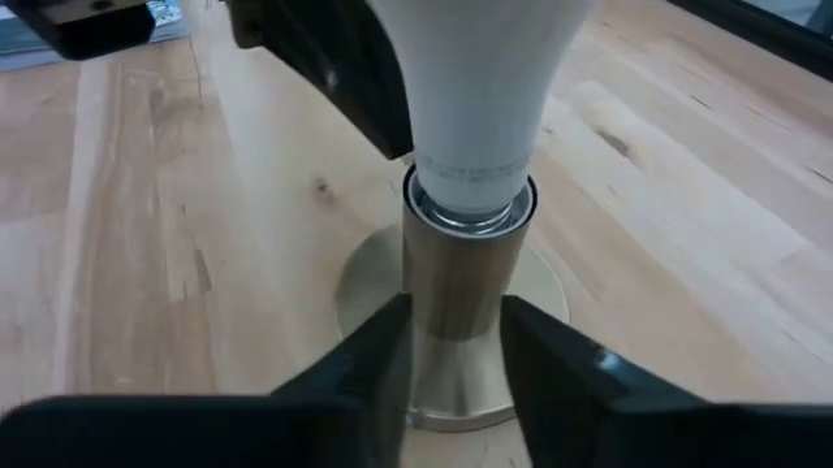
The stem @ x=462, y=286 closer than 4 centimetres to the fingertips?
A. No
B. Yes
B
